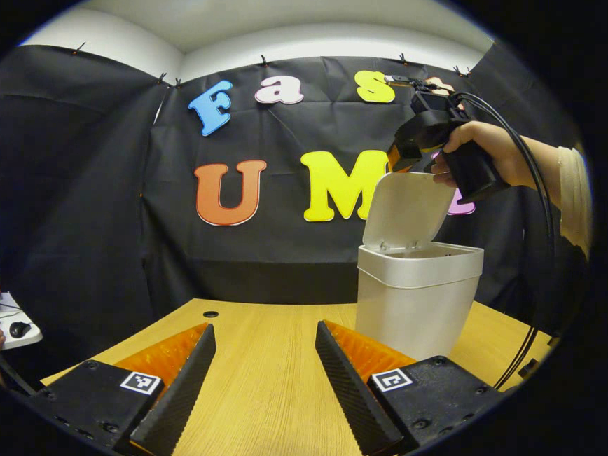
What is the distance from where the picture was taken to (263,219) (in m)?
0.775

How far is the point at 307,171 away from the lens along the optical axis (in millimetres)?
791

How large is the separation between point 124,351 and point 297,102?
112.1cm

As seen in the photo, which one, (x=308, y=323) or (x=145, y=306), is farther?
(x=145, y=306)

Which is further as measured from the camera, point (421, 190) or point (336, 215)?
point (336, 215)

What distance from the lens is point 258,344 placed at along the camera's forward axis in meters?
0.458

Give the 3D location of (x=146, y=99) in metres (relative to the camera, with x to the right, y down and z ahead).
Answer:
(-0.703, -0.714, 0.699)

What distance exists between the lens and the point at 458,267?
0.258 m

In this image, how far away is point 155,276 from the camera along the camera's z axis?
2.466ft

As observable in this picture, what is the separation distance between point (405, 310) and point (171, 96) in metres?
1.290

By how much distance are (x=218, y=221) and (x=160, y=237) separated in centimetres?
27.8

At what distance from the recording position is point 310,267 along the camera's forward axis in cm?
76.0

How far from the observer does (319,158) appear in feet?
2.603

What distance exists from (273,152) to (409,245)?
0.612 meters

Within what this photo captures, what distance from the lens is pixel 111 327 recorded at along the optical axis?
1.745ft

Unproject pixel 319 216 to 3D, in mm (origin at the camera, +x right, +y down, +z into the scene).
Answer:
(53, -44, 778)

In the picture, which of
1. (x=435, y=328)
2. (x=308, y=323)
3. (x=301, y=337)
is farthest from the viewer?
(x=308, y=323)

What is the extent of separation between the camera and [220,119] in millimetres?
805

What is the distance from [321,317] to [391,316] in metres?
0.398

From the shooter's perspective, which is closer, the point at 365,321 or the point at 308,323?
the point at 365,321

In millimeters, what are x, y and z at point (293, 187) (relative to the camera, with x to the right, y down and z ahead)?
(-36, -165, 790)

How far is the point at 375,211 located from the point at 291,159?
1.628ft

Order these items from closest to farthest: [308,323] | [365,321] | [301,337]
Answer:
[365,321]
[301,337]
[308,323]
